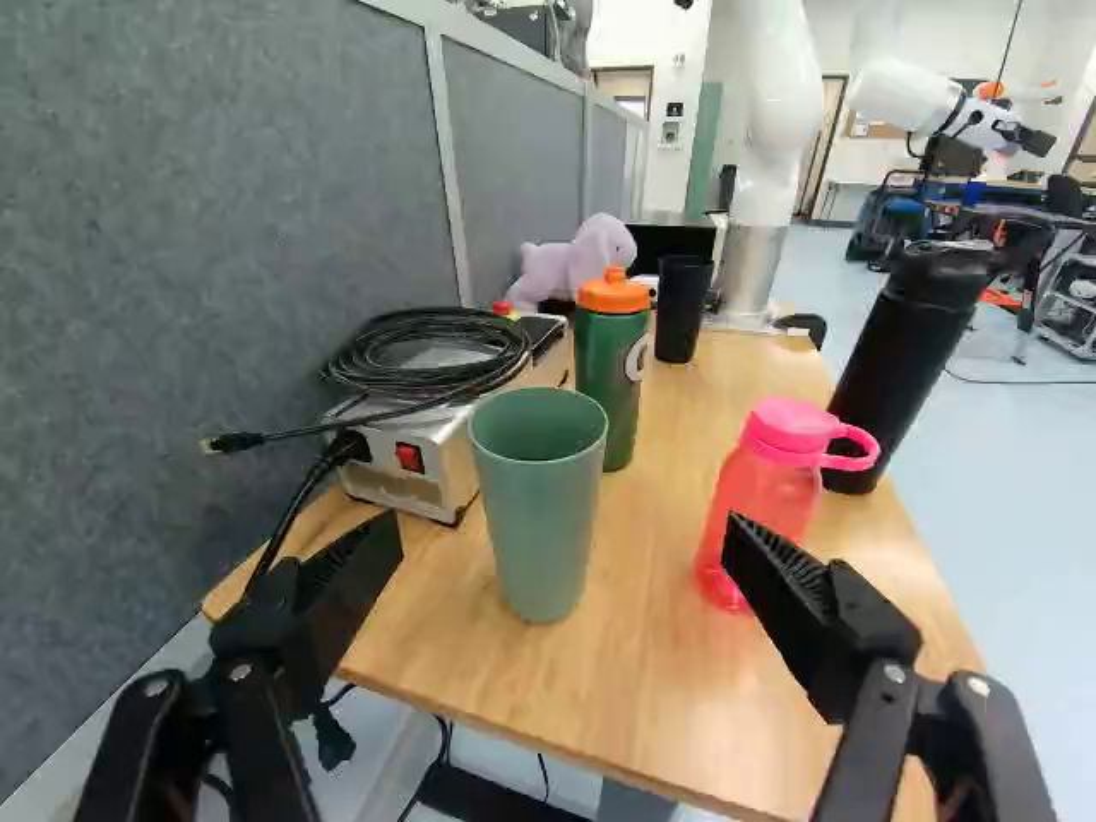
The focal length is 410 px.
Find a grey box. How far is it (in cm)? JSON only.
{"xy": [449, 461], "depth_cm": 36.3}
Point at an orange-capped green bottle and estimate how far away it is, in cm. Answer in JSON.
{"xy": [613, 377], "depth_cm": 40.1}
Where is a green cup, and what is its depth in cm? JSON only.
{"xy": [540, 516], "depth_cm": 24.4}
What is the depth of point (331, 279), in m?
0.46
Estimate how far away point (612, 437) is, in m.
0.44
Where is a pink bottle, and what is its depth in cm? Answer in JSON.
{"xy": [761, 497], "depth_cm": 26.7}
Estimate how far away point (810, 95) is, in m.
0.66
